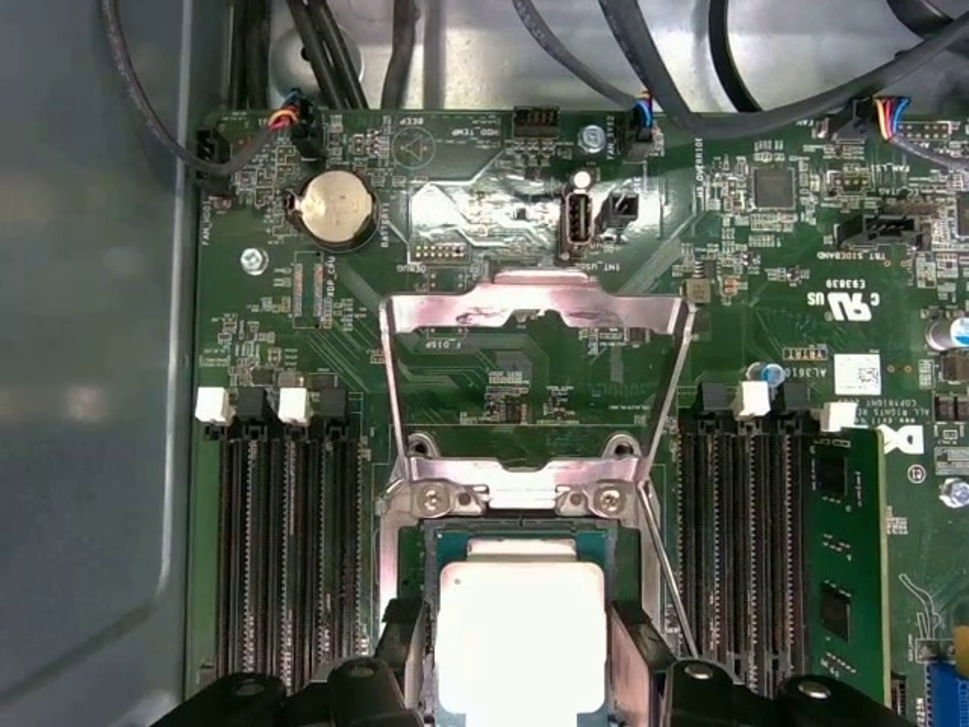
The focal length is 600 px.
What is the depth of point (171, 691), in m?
0.159
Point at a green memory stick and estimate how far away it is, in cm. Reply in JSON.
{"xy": [850, 561], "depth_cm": 14.1}
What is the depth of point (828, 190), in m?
0.169
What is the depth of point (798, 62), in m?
0.185
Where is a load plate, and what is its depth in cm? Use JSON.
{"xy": [524, 483], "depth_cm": 15.8}
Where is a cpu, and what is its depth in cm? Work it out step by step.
Pixel: (514, 629)
Endpoints: (433, 632), (606, 632)
Size in the image = 606 - 433 = 173 px
Physical size ~ 4.3 cm
Depth = focal length * physical size / size in the image = 600 * 4.3 / 173 = 14.9 cm
